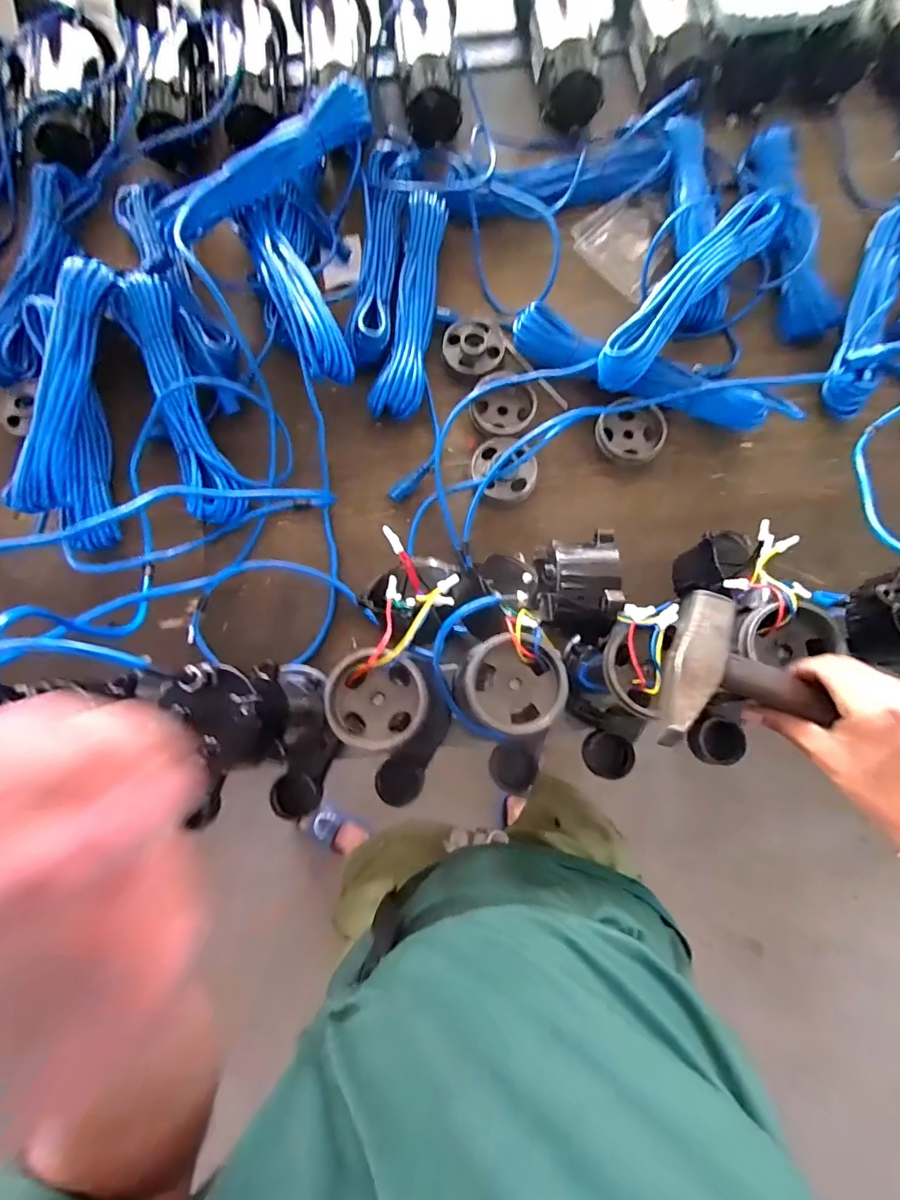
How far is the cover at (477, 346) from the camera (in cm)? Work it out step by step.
Opposite edges: (441, 349), (506, 349)
True size ≈ 9.3 cm
Size in the image = 506 - 441 = 65 px
Focal length ≈ 500 px
Depth = focal length · true size / size in the image = 500 · 9.3 / 65 = 71.5 cm
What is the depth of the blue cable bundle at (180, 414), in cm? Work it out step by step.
Opposite edges: (132, 271), (228, 526)
True size ≈ 36.2 cm
Size in the image = √((228 - 132)² + (526 - 271)²) = 272 px
Depth = focal length · true size / size in the image = 500 · 36.2 / 272 = 66.5 cm
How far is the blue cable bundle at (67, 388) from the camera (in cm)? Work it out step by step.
Opposite edges: (72, 256), (76, 549)
True size ≈ 37.3 cm
Size in the image = √((76 - 72)² + (549 - 256)²) = 293 px
Depth = focal length · true size / size in the image = 500 · 37.3 / 293 = 63.7 cm
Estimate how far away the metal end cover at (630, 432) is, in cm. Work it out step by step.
Opposite edges: (593, 434), (667, 434)
True size ≈ 10.2 cm
Size in the image = 667 - 593 = 74 px
Depth = focal length · true size / size in the image = 500 · 10.2 / 74 = 68.9 cm
